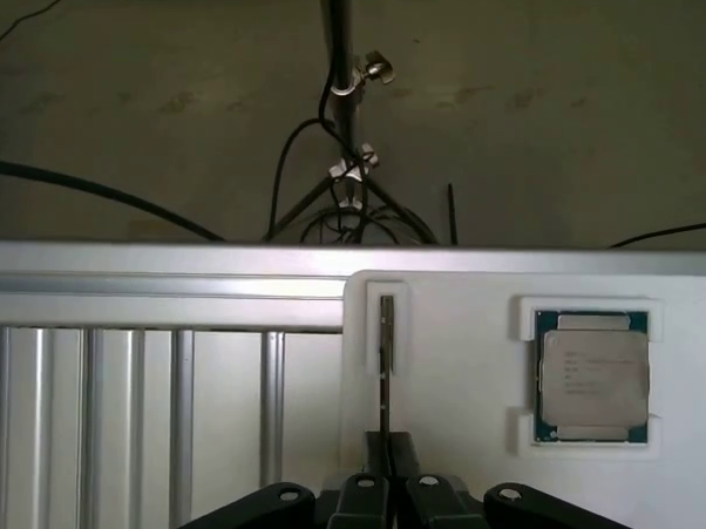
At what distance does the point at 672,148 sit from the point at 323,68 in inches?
33.02

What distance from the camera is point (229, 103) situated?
1.08 metres

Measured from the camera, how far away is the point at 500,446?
0.622 feet

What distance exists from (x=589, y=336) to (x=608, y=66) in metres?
1.16

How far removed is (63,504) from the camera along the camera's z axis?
19.8 centimetres

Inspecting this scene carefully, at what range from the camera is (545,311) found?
183 millimetres

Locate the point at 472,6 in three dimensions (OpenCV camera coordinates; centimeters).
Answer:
(28.3, -61.4, 110.1)

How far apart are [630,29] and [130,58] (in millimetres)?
1186

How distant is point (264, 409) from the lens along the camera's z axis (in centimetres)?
20.1

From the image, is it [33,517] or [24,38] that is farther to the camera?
[24,38]

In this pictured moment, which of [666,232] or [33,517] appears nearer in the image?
[33,517]

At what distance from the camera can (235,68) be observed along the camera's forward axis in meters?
1.08

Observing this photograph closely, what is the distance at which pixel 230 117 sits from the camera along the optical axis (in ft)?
3.52

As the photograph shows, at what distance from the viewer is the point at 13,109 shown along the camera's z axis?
42.34 inches

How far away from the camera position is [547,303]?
186 millimetres

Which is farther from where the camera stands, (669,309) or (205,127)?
(205,127)

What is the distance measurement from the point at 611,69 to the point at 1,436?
1.29 meters

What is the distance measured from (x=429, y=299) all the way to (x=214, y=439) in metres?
0.11

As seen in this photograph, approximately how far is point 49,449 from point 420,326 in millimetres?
171

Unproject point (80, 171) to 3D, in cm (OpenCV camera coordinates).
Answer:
(-63.0, -21.4, 106.4)

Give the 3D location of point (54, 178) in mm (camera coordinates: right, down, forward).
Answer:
(-204, -58, 314)
